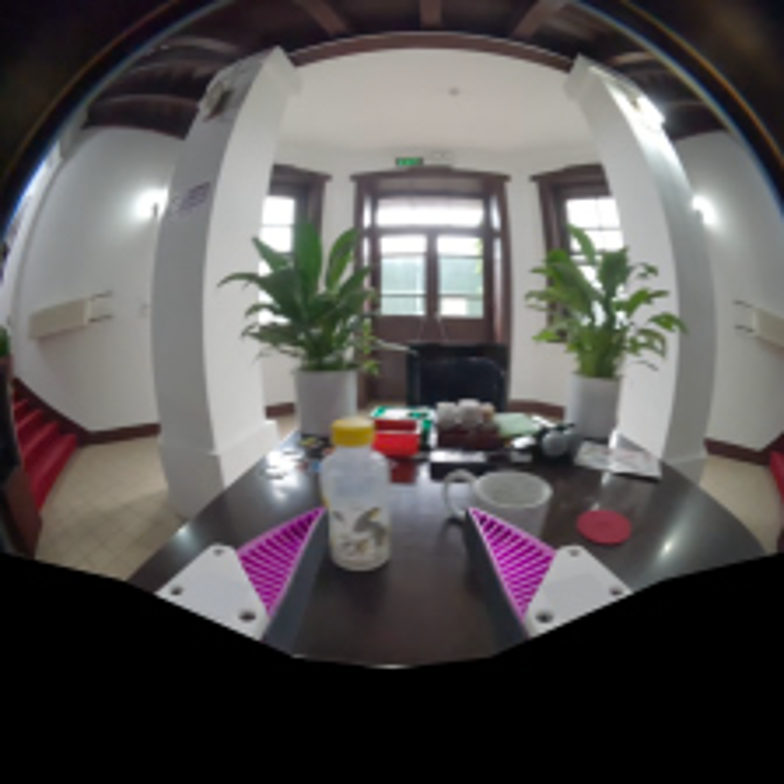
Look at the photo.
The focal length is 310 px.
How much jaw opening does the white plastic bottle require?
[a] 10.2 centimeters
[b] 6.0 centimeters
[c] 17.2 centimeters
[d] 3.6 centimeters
[b] 6.0 centimeters

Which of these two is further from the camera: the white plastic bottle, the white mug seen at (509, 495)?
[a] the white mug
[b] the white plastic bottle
[a] the white mug

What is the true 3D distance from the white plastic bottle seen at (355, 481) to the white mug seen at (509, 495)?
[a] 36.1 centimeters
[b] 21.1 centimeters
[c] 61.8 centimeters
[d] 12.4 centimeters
[b] 21.1 centimeters

